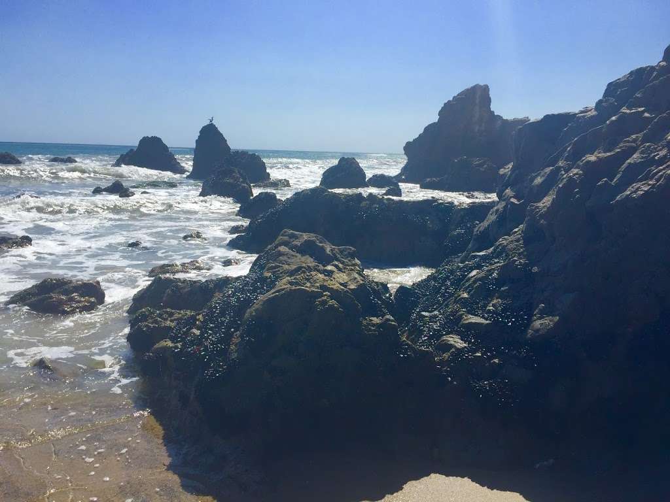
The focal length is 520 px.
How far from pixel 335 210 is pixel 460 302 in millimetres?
10066

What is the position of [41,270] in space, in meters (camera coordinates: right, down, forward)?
(-9.12, 0.62, 16.17)

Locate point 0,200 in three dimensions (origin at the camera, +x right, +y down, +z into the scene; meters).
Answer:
(-18.90, -2.87, 29.44)

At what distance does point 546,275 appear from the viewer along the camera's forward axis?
353 inches

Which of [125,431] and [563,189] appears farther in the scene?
[563,189]

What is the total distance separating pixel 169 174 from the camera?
61.0 meters

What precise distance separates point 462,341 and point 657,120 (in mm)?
5316

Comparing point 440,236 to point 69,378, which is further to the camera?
point 440,236

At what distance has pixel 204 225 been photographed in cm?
2572

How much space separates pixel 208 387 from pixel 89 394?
260 cm

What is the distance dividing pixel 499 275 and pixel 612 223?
2.16 meters

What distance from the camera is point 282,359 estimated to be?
25.0 ft

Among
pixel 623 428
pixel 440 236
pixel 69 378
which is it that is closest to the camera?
pixel 623 428

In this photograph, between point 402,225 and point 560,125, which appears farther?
point 402,225

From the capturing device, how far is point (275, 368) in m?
7.54

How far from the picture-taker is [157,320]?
10758 mm

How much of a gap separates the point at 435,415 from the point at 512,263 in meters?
3.64

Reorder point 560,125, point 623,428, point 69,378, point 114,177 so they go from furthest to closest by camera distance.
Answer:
point 114,177
point 560,125
point 69,378
point 623,428

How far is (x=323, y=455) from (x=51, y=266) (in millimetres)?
13497

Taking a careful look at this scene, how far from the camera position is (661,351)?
746cm

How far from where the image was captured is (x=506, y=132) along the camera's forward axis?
43688mm

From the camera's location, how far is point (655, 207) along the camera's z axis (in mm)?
7953

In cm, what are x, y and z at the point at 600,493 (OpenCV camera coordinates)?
(331, 302, 647)
